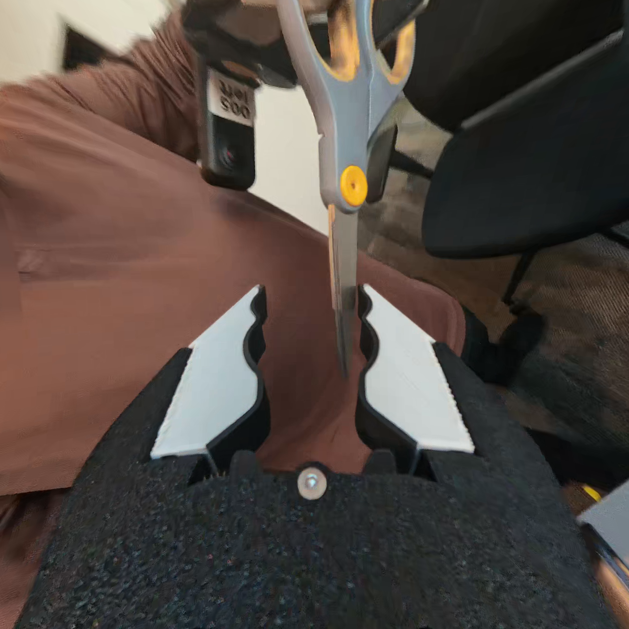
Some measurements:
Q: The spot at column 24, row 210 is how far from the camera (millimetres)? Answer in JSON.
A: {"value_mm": 218}
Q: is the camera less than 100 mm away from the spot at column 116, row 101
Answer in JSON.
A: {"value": false}
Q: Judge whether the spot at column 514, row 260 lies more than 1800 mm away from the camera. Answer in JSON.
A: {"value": false}
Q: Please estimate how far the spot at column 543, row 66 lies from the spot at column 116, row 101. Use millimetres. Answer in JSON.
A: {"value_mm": 956}
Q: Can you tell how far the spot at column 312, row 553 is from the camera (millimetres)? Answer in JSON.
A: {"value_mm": 43}
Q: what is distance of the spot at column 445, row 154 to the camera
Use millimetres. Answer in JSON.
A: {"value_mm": 910}
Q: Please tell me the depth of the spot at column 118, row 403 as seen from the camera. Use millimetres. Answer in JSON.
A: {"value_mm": 209}
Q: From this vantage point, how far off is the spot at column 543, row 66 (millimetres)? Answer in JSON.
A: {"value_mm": 662}
